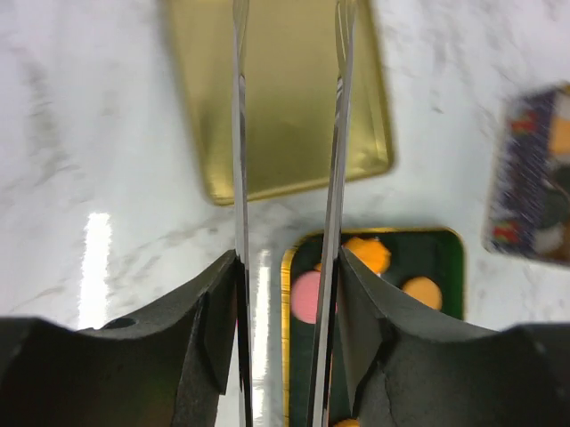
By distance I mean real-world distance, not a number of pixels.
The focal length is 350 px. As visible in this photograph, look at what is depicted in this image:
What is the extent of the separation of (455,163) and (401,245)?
0.107m

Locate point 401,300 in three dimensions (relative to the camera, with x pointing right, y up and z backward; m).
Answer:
(0.029, -0.022, -0.090)

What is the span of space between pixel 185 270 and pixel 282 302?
0.267 ft

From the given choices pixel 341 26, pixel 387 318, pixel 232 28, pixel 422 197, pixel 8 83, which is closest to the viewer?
pixel 387 318

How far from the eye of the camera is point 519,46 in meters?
0.379

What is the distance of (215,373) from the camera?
9.9 cm

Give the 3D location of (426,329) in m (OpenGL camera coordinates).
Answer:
(0.027, -0.023, -0.068)

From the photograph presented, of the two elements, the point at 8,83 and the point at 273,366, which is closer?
the point at 8,83

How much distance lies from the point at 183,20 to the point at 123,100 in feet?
0.257

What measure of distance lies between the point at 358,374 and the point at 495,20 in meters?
0.418

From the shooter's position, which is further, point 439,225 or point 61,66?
point 439,225

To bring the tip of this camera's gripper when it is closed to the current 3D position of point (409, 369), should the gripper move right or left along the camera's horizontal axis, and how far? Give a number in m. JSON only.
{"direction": "right", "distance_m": 0.022}

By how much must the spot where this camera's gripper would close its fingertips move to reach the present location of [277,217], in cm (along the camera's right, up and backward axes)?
(-0.9, 1.6, -14.4)

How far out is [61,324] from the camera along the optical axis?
0.800 feet

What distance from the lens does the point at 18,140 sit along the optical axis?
9.22 inches

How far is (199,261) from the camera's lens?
27.4 centimetres

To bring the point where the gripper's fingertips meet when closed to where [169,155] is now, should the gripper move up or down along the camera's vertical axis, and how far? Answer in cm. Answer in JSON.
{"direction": "up", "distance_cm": 6.4}

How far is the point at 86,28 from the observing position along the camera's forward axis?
0.246 m

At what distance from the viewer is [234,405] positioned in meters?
0.285

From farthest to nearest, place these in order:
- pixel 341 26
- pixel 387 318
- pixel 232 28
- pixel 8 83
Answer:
pixel 341 26, pixel 232 28, pixel 8 83, pixel 387 318

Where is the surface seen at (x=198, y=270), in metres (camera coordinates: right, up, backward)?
(-0.072, -0.044, -0.274)

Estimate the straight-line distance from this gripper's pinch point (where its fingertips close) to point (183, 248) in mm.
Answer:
146

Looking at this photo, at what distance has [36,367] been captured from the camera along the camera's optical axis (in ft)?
0.115

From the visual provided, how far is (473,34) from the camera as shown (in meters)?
0.358

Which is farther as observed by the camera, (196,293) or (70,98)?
(70,98)

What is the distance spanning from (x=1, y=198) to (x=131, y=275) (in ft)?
0.321

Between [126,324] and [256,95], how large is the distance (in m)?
0.245
